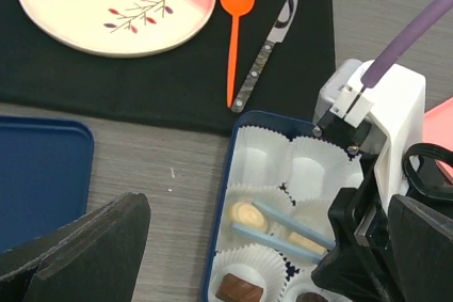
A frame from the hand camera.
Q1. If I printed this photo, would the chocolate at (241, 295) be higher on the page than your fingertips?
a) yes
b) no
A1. b)

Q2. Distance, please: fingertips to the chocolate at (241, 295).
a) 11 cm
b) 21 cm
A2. b)

